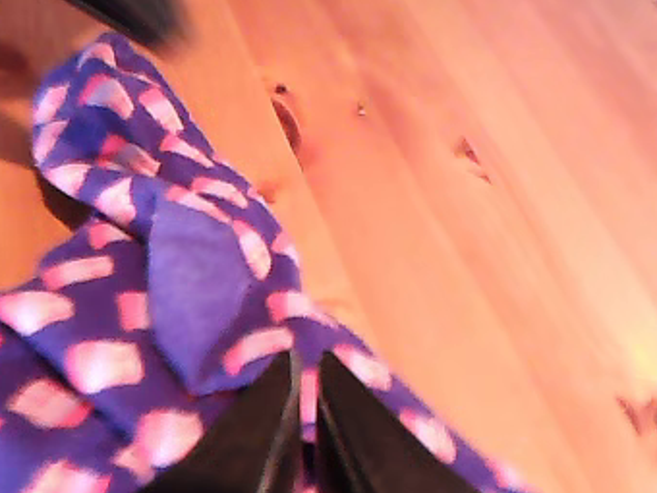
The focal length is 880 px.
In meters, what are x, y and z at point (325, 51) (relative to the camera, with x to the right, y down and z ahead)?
(-0.001, -0.101, 0.448)

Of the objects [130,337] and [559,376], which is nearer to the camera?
[130,337]

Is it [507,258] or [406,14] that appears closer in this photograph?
[507,258]

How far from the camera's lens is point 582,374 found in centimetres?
37.7

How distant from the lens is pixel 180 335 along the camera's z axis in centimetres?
25.7

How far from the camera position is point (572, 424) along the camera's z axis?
0.362m

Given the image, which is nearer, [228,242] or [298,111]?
[228,242]

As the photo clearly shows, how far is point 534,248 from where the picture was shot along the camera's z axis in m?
0.410

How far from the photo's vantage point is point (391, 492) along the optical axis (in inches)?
3.58

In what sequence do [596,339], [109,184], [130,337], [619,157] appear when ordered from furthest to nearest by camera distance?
[619,157] > [596,339] > [109,184] > [130,337]

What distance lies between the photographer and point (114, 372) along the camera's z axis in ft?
0.814

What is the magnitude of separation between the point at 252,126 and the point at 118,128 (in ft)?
0.291

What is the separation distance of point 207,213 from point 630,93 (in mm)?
311

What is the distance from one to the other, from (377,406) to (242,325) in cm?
15.9

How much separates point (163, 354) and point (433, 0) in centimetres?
31.6

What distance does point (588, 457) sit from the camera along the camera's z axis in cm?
35.6

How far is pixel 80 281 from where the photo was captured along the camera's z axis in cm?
27.0

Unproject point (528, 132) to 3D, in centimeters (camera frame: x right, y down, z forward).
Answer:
(10.3, -5.9, 45.6)

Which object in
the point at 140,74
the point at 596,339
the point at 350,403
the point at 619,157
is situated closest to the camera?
the point at 350,403

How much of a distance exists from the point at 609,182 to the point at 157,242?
0.267 metres

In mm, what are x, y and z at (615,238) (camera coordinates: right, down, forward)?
(137, -4, 428)

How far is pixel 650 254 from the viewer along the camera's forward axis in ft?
1.405

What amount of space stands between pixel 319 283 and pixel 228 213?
0.083 meters
